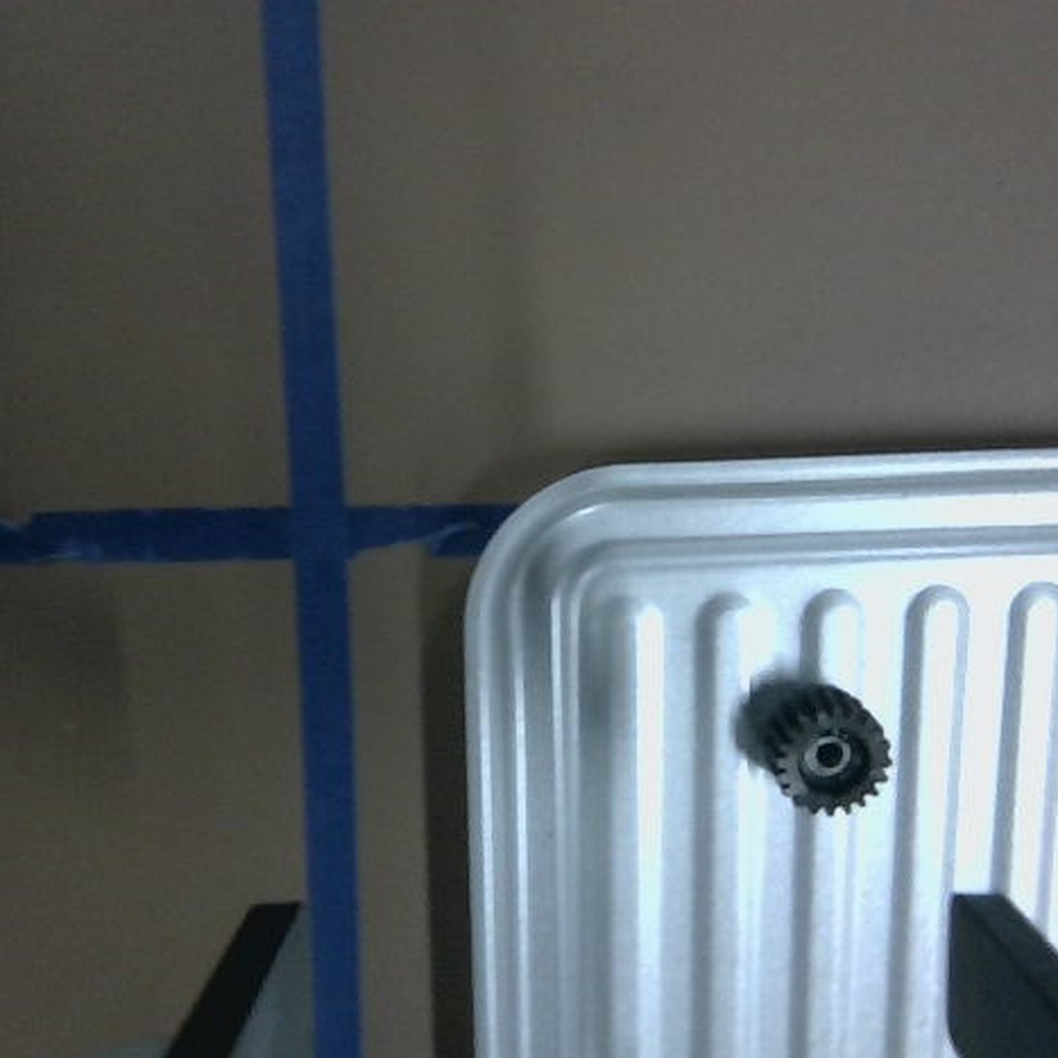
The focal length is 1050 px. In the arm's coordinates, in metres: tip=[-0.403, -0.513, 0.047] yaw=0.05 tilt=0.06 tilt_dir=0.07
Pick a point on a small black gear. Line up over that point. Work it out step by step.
Small black gear: pixel (828, 753)
Going straight down, the gripper lands at: (596, 829)
Error right in the image ≈ 0.043 m
Error up in the image ≈ 0.015 m
Image right, in the arm's axes = (cos(yaw), sin(yaw)) = (cos(0.05), sin(0.05)) = (0.999, 0.050)
Image up, in the arm's axes = (-sin(yaw), cos(yaw)) = (-0.050, 0.999)
Move = error right * image right + error up * image up = 0.043 * (0.999, 0.050) + 0.015 * (-0.050, 0.999) = (0.042, 0.017) m
New position = tip + move = (-0.403, -0.513) + (0.042, 0.017) = (-0.361, -0.496) m
Distance to move = sqrt(0.042^2 + 0.017^2) = 0.045 m
Already lined up (within 0.02 m)? 0.045 >= 0.02, so no
